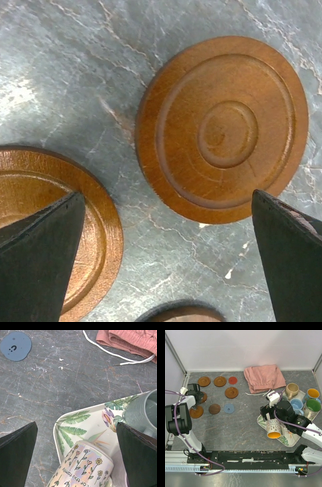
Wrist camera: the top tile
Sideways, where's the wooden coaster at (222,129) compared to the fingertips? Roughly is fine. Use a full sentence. Measured sideways from the fingers, the position of the wooden coaster at (222,129) is 3 cm right.
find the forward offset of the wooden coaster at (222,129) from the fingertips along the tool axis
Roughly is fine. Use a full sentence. To be level with the wooden coaster at (222,129), the gripper must still advance 4 cm.
